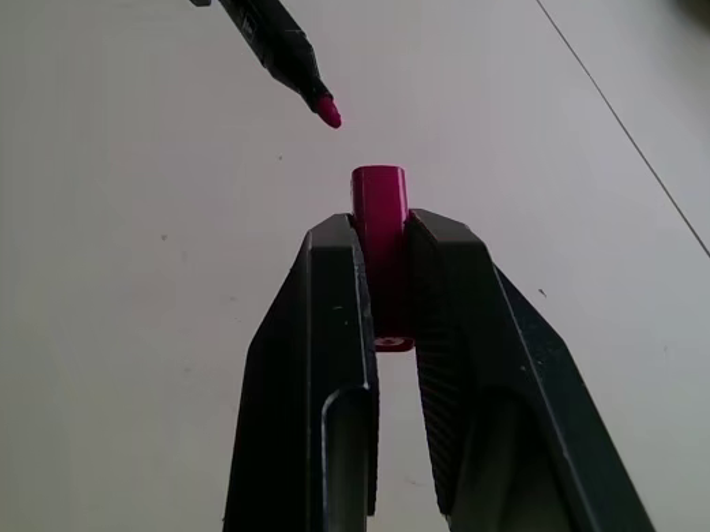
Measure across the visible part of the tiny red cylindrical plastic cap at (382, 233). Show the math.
Real span ≈ 3.4 cm
Endpoints: (378, 165), (389, 351)
Apparent span = sqrt((389 - 378)^2 + (351 - 165)^2) = 186 px
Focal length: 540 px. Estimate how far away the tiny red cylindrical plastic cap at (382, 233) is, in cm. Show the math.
Distance from the camera = focal length * real span / apparent span = 540 * 3.4 / 186 = 9.9 cm
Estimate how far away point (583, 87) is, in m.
0.307
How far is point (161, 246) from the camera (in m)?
0.200
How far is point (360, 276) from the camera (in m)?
0.073
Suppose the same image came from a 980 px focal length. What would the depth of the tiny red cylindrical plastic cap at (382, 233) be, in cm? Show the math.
Distance from the camera = focal length * real span / apparent span = 980 * 3.4 / 186 = 17.9 cm
